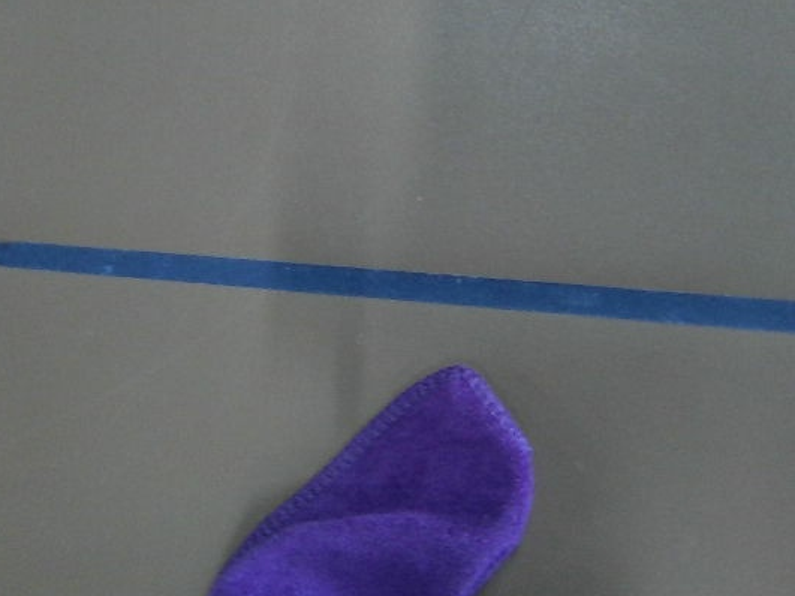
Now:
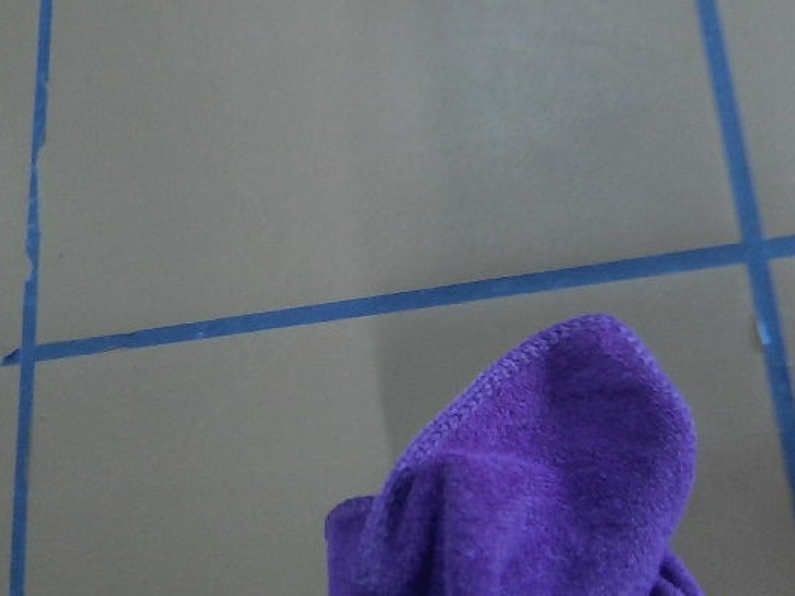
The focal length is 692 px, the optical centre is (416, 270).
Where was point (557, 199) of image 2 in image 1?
[702, 180]
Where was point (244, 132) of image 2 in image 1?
out of view
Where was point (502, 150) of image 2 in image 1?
[629, 78]
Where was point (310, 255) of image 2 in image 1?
[292, 183]
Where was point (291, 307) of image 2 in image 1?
[249, 259]
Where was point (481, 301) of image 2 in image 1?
[546, 316]
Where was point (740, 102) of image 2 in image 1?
out of view
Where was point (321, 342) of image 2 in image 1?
[287, 322]
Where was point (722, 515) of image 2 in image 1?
out of view
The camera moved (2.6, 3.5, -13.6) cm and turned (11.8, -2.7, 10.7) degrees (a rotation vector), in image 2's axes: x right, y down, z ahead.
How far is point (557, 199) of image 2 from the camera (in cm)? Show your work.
Same point in image 1: (702, 180)
Lens distortion: small
With the camera's turn undone = (702, 180) rotated by (-11.8, 2.7, -10.7) degrees = (728, 267)
Shift in x = 728 − 557 = 171 px
Pixels from centre = 728 − 416 = 312 px
Depth = (focal length × move right − pixels from centre × move ahead) / shift = (692 × 2.6 − 312 × (-13.6)) / 171 = (1799.2 − (-4243.2)) / 171 = 6042.4 / 171 = 35.3 cm
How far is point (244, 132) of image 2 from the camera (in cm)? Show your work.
Same point in image 1: out of view, so can't triangulate
Estimated depth ≈ 40.4 cm
